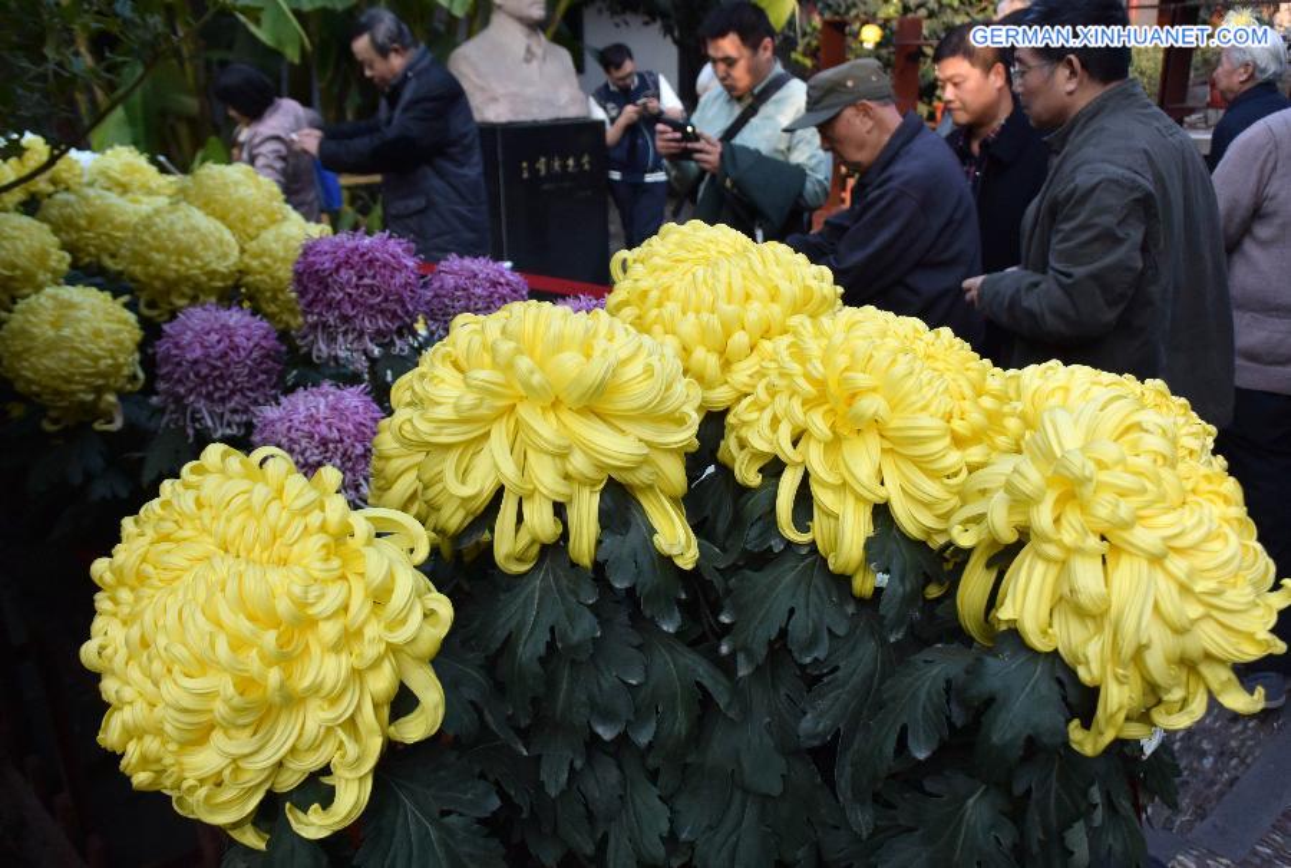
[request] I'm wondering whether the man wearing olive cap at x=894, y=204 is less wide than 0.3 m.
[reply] No
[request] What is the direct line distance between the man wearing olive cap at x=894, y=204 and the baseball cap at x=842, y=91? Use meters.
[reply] Approx. 0.29 m
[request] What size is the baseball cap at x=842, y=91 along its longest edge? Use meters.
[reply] Approx. 0.26 m
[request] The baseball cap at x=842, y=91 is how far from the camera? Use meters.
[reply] Approx. 3.86 m
